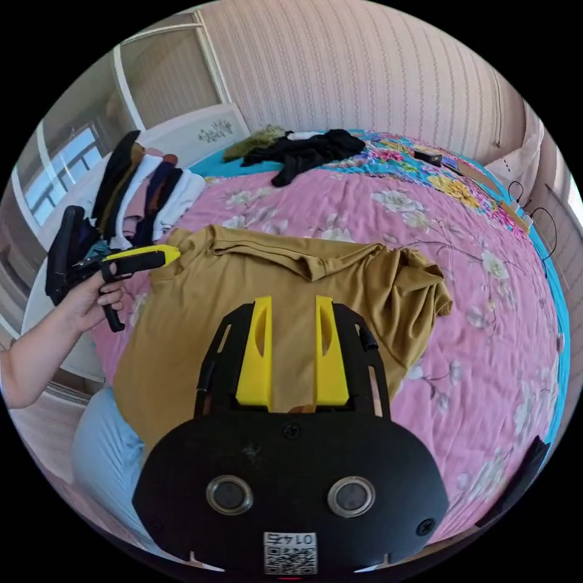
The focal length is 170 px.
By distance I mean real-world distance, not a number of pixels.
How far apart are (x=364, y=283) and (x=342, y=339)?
0.183 m

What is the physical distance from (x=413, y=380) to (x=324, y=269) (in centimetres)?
20.2

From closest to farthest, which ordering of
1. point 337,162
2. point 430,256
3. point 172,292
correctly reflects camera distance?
point 430,256 → point 172,292 → point 337,162

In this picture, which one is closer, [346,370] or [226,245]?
[346,370]

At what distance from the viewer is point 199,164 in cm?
95.5

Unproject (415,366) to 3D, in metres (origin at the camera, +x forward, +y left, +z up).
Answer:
(0.170, -0.156, -0.086)

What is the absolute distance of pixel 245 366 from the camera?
7.0 centimetres

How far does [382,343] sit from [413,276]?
0.354 feet

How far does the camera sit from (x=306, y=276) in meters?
0.275

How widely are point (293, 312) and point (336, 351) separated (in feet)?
0.569

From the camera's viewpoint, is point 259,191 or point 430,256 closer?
point 430,256

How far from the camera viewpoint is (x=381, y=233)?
0.293m

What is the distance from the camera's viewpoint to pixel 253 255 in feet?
1.073

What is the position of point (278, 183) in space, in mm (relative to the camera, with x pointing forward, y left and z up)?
(451, 39, 348)

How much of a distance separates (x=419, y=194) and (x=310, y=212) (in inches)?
13.08

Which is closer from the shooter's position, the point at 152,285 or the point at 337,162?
the point at 152,285

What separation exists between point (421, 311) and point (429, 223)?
242mm

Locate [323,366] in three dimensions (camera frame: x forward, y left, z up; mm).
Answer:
(70, -14, -30)

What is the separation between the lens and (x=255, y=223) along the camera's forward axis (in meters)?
0.385

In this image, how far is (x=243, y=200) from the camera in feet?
1.487

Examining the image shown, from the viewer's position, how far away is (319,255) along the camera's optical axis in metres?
0.289

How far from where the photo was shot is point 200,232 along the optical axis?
14.14 inches

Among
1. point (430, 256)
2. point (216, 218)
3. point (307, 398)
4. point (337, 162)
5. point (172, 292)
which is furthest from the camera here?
point (337, 162)
